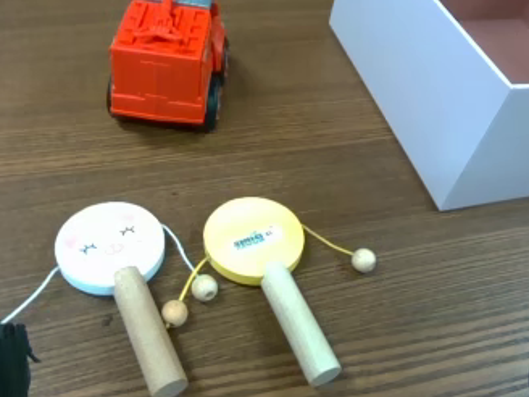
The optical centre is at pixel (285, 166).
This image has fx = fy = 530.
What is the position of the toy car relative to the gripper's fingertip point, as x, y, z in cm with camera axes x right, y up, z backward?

-5.5, 9.1, -16.5

